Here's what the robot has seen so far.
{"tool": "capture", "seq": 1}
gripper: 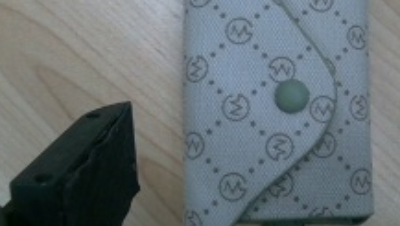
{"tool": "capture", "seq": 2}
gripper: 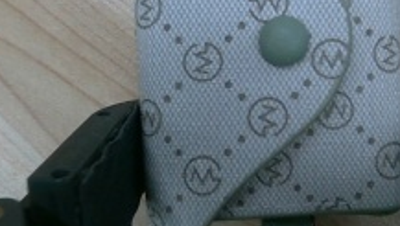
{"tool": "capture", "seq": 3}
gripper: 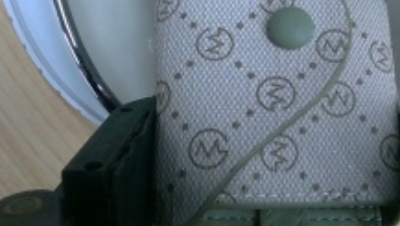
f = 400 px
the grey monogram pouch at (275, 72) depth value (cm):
8
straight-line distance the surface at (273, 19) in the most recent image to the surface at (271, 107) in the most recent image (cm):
2
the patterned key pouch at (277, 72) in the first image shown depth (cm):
12
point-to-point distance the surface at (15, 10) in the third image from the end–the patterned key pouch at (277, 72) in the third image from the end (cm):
10
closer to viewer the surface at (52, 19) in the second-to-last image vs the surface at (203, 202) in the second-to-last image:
surface at (203, 202) in the second-to-last image
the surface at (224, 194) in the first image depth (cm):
12
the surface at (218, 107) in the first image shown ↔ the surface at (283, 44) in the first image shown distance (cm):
3
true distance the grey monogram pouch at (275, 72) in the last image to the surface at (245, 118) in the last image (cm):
1
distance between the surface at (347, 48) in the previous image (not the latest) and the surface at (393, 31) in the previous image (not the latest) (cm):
1
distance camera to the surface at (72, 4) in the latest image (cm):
10
